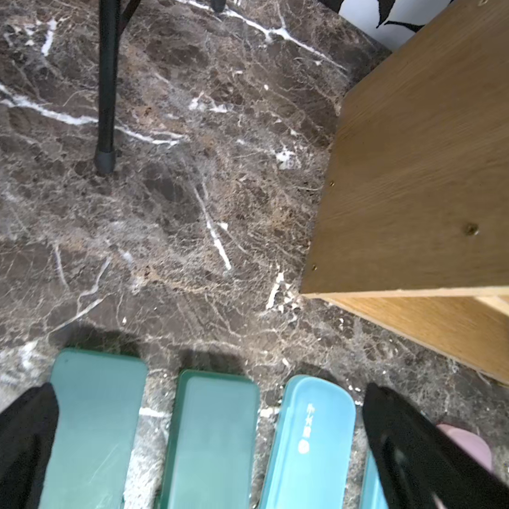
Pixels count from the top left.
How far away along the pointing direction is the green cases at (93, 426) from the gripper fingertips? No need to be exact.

7 cm

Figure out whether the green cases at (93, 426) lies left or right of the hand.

Left

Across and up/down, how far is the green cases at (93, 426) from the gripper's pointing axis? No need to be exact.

Left: 9 cm and down: 13 cm

